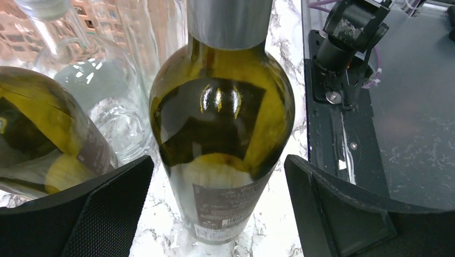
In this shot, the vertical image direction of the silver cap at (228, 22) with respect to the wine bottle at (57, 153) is up.
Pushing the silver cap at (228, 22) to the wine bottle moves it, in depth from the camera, farther
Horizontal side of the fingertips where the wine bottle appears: left
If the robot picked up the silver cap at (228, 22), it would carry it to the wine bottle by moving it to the left in the frame.
